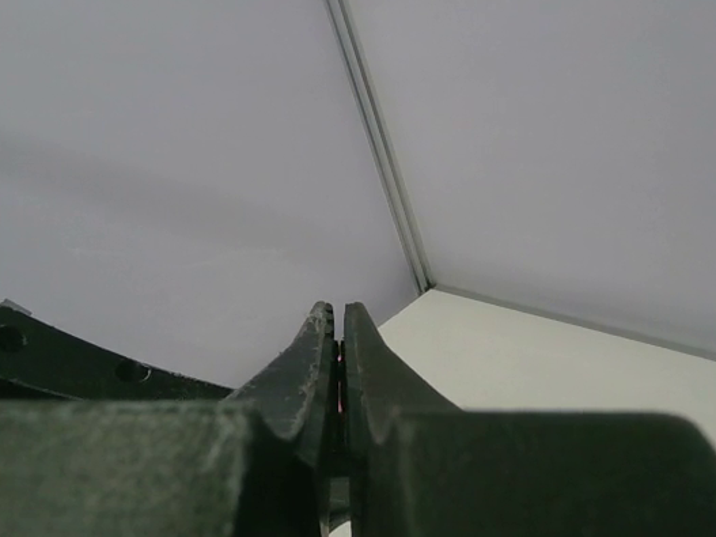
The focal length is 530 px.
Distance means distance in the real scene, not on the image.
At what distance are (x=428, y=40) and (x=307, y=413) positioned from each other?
79.5 centimetres

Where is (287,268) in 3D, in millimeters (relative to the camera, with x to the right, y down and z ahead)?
(-121, 0, 901)

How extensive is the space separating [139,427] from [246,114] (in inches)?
32.76

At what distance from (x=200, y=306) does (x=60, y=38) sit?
411 mm

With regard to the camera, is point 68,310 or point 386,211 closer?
point 68,310

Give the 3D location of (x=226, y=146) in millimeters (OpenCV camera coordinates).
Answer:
(-203, -188, 802)

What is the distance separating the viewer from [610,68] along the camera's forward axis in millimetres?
598

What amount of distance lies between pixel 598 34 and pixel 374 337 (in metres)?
0.611

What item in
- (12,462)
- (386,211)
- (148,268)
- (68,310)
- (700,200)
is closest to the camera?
(12,462)

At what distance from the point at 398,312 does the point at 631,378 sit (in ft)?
1.575

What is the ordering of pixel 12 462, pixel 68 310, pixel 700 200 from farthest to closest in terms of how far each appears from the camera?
1. pixel 68 310
2. pixel 700 200
3. pixel 12 462

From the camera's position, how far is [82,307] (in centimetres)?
71.6

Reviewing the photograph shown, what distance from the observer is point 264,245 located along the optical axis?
0.867 meters

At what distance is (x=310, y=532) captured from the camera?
6.7 cm

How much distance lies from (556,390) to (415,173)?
1.457 feet

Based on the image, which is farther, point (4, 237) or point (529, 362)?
point (529, 362)

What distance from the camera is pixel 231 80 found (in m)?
0.789

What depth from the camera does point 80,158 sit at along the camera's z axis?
26.93 inches

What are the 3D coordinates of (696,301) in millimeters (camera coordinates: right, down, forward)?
(417, 40, 657)

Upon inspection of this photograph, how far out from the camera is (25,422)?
34 millimetres

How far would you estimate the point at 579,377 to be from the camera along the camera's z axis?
2.273ft

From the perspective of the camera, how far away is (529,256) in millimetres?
831

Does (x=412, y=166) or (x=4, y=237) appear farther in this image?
(x=412, y=166)
